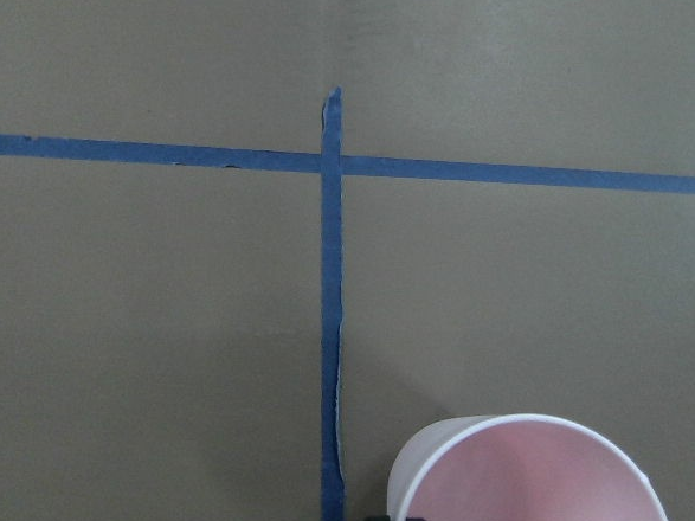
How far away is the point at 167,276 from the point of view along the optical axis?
23.7 centimetres

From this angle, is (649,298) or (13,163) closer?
(13,163)

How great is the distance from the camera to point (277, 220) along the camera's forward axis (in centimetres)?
25.1

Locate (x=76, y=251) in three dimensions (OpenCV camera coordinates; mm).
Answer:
(-114, -4, 234)

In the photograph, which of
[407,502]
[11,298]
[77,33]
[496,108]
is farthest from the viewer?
[496,108]

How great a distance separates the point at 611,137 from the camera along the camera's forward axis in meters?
0.292

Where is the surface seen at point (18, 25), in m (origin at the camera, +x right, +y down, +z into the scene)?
(-0.151, -0.108, 0.253)

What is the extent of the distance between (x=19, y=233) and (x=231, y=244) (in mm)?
87

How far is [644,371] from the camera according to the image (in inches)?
10.31

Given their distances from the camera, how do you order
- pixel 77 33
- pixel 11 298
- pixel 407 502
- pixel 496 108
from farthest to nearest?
pixel 496 108
pixel 77 33
pixel 11 298
pixel 407 502

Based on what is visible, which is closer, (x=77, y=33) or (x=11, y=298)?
(x=11, y=298)

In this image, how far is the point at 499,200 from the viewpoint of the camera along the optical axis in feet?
0.891

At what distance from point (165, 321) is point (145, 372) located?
0.022m

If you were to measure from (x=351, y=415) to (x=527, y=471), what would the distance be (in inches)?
3.01

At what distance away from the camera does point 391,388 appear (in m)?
0.241

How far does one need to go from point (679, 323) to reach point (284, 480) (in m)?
0.204

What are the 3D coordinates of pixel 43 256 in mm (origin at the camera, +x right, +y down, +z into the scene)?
(-127, -2, 231)

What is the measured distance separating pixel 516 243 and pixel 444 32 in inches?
4.70

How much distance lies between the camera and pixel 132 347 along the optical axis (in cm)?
22.9

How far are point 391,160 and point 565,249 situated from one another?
0.097 metres

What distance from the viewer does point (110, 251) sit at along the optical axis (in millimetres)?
236

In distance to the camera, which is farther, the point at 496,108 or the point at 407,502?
the point at 496,108

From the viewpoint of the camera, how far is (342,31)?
0.920 feet
